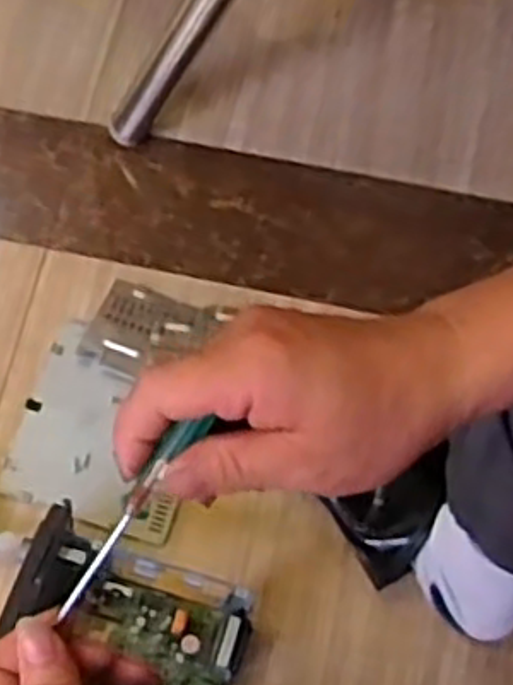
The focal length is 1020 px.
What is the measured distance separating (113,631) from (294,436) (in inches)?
19.52

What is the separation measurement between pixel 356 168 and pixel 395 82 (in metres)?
0.111

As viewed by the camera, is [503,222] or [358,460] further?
[503,222]

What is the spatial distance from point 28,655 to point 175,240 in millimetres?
654

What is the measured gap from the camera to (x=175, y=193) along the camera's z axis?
3.371 ft

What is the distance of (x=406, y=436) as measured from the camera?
384 mm

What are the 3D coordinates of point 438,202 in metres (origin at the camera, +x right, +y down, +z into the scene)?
(0.175, -0.134, 1.052)

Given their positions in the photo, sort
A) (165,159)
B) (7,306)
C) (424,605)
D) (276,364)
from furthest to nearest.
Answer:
1. (165,159)
2. (7,306)
3. (424,605)
4. (276,364)

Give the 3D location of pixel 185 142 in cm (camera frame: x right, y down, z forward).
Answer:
(-7.4, -20.1, 106.6)

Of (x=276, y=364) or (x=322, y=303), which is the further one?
(x=322, y=303)

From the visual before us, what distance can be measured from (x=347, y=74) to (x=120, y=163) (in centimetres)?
25.5

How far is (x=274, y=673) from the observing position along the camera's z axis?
81.2 centimetres

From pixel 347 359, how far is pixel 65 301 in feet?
2.032

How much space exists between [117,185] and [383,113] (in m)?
0.283

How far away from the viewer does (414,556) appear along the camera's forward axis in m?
0.839

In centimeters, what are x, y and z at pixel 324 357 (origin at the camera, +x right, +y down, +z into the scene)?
(2.4, 0.6, 37.4)

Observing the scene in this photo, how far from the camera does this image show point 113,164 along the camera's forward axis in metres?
1.035

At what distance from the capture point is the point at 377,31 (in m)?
1.130

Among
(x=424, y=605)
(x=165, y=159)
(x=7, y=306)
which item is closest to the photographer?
(x=424, y=605)

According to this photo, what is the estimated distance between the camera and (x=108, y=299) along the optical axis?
37.70 inches

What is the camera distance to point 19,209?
99.7 cm

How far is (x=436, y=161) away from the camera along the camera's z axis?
1078 mm
